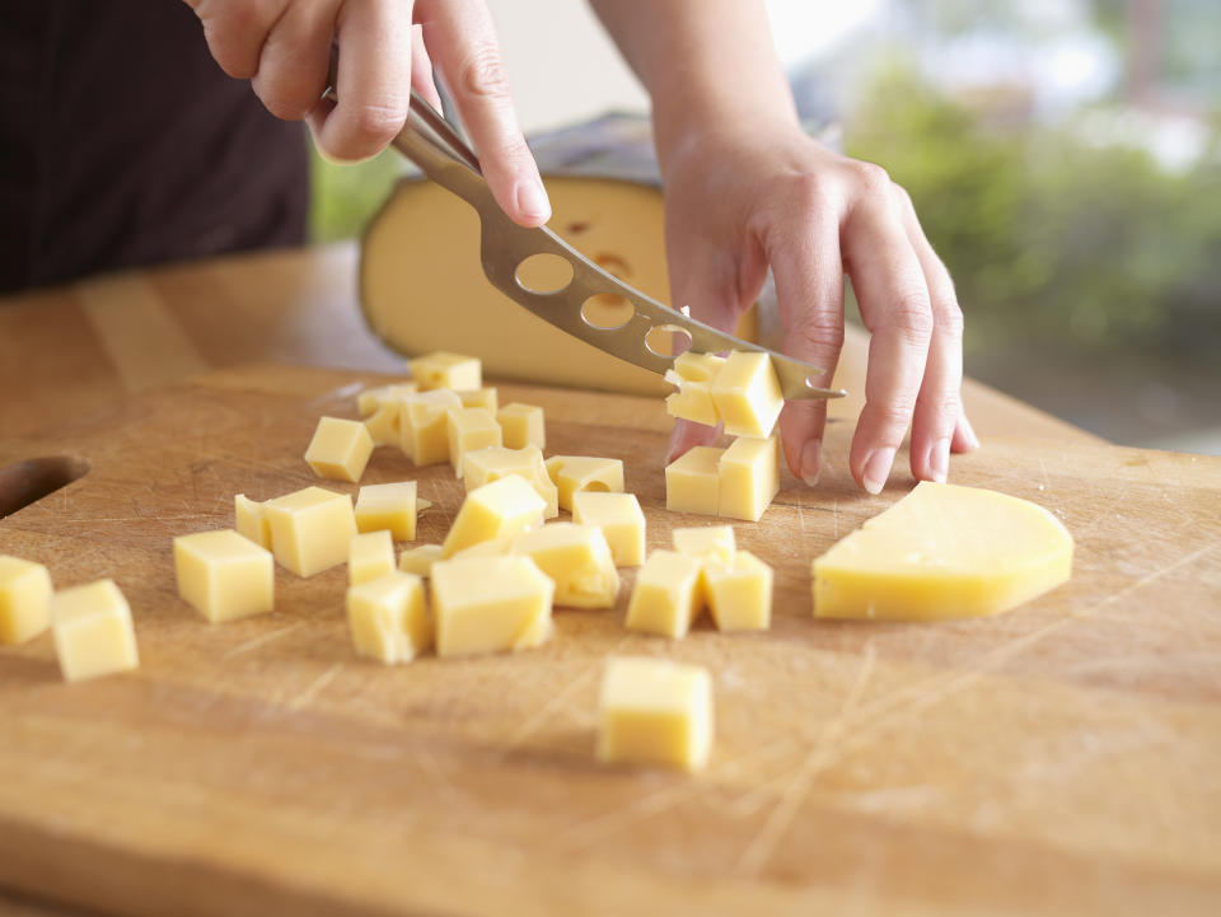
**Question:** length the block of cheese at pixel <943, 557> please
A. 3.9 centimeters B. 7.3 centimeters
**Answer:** B

